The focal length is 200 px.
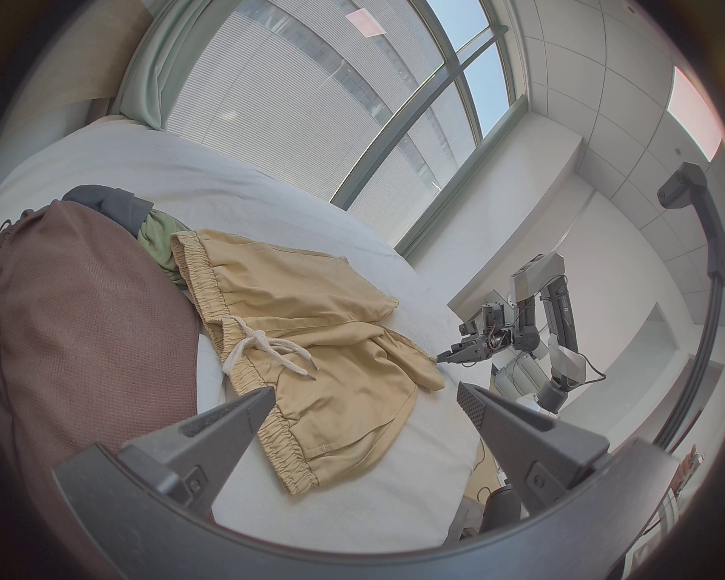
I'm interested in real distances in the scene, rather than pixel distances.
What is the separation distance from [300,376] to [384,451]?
14.2cm

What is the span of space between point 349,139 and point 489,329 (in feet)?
4.866

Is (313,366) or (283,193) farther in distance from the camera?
(283,193)

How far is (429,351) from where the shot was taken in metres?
0.509

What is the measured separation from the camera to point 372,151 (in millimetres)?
1317

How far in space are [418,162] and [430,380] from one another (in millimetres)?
1867

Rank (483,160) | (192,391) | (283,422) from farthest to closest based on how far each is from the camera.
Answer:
1. (483,160)
2. (283,422)
3. (192,391)

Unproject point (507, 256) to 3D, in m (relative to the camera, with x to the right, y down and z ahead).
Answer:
(1.892, -0.444, 2.172)

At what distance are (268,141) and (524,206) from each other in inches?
92.01

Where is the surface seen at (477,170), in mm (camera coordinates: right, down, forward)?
(1298, -1349, 1791)

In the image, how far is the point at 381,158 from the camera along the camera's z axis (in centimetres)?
131.2

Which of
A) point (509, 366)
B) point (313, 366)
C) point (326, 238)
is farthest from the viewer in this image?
point (509, 366)

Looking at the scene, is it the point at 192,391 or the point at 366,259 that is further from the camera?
the point at 366,259

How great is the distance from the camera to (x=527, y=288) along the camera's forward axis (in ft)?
1.235

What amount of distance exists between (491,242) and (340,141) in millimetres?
1715

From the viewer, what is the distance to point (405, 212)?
1.974 m

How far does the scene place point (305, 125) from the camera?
3.209 ft

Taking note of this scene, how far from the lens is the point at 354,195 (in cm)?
145.9

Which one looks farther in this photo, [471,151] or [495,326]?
[471,151]

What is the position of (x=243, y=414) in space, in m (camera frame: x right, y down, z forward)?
(-0.047, 0.049, 0.062)

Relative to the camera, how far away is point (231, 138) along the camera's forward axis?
2.613 ft

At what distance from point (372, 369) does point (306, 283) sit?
199 millimetres

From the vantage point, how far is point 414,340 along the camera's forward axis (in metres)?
0.504
